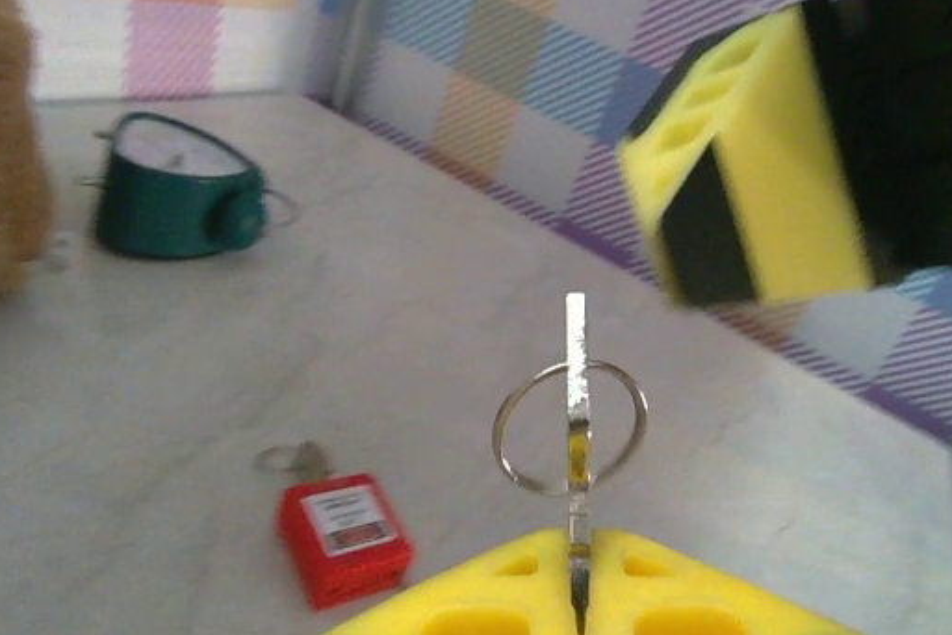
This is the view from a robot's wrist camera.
Edge to edge, how wide is the red square plastic padlock (millimetres)? No need to be exact.
40
depth of the brown teddy bear
Report lengths in millimetres. No need to be exact.
309
For this image, determine the depth of the red square plastic padlock. Report lengths in millimetres. No need to be exact.
278
